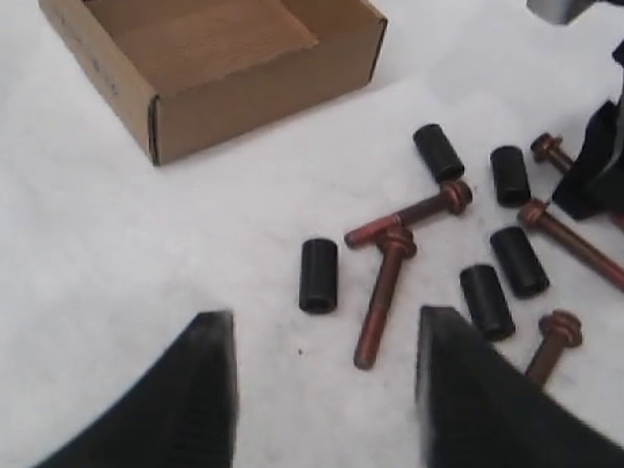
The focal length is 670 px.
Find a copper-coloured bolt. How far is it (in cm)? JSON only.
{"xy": [451, 199], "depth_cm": 34.8}
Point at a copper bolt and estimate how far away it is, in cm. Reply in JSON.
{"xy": [397, 246], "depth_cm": 32.1}
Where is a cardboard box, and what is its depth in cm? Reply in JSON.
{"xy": [211, 27], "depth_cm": 41.7}
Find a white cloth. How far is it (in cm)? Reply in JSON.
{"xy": [52, 260], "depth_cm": 30.0}
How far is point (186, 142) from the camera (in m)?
0.343
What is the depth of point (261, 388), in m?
0.276
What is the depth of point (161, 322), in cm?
28.8
